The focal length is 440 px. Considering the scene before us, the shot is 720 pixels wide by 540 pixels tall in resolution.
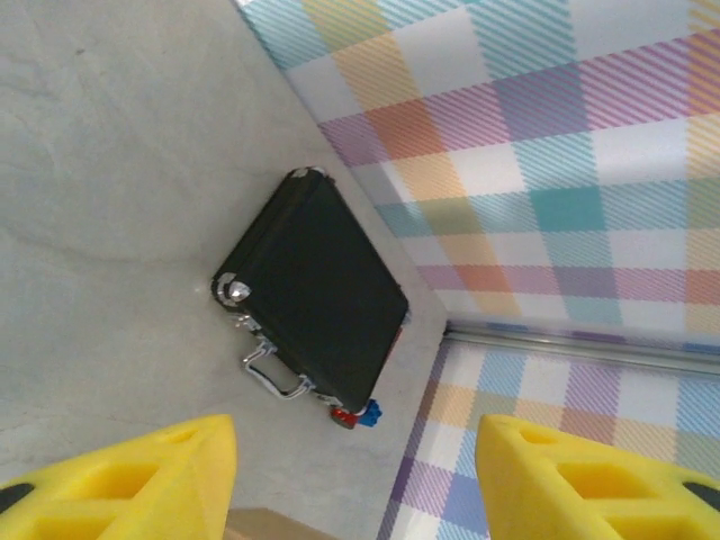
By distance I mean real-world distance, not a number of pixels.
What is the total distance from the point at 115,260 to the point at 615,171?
1.834 ft

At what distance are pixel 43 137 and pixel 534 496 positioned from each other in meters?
0.44

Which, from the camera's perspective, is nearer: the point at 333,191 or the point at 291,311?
the point at 291,311

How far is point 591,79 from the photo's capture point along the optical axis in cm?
44.3

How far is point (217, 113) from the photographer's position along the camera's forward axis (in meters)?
0.50

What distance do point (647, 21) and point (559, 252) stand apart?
35.8 centimetres

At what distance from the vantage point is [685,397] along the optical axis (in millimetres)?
752

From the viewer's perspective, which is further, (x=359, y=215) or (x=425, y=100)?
(x=359, y=215)

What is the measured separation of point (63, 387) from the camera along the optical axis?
0.39 m

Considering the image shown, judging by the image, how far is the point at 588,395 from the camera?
0.83m

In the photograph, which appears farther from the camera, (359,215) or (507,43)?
(359,215)

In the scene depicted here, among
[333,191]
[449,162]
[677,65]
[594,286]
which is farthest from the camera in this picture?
[594,286]

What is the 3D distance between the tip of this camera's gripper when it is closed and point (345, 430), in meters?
0.66

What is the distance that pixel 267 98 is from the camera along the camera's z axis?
0.56 metres

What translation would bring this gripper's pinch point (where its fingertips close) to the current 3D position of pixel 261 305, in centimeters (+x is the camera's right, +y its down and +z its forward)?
(-10.0, 0.2, 38.6)

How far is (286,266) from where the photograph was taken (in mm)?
506

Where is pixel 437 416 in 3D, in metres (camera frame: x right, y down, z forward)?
(0.181, 0.314, 0.954)

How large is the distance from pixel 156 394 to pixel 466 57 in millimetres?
484

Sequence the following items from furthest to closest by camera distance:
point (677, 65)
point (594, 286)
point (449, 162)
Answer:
point (594, 286) → point (449, 162) → point (677, 65)

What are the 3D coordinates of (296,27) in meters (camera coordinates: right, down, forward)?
(-0.068, -0.289, 0.520)

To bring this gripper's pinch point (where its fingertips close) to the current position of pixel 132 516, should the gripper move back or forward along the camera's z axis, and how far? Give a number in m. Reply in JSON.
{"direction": "back", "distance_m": 0.036}

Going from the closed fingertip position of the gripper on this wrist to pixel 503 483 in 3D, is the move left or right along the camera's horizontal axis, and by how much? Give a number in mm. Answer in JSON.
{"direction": "right", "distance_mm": 26}

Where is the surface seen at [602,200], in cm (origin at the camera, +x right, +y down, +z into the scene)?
(32.1, -9.1, 56.6)

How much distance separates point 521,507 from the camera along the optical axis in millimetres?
70

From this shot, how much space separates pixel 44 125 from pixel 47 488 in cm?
40.6

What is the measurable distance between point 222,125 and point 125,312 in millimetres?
234

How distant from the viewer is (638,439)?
751 millimetres
